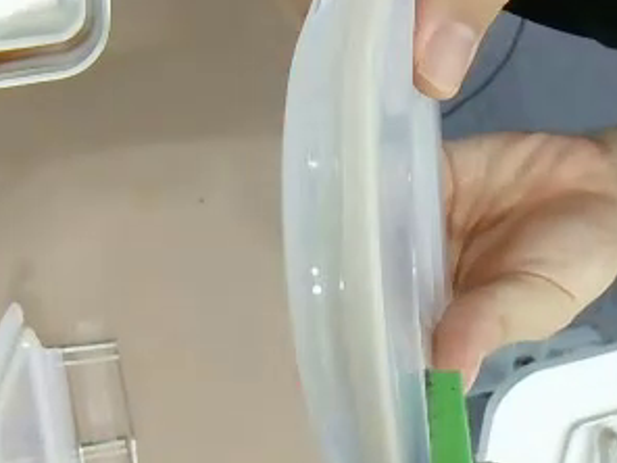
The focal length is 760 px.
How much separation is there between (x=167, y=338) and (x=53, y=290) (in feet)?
0.291

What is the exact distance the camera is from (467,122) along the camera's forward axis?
1490 millimetres

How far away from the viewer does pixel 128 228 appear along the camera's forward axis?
49.0 centimetres

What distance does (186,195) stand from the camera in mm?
493

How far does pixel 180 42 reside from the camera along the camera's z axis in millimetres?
454

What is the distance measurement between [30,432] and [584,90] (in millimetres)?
1396

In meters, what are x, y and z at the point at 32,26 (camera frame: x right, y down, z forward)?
(-0.167, -0.121, 0.424)

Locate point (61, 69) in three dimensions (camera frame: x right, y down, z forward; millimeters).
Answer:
(-146, -94, 425)

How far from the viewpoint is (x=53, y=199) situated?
46.8 centimetres

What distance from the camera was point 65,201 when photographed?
0.471 metres

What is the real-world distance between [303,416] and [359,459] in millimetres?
505

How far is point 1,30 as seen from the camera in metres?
0.419

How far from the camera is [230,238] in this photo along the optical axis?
514 mm

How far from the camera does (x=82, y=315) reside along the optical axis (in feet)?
1.650

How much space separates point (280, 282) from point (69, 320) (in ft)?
0.494

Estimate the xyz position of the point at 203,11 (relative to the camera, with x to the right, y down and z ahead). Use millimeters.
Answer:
(-67, -133, 450)
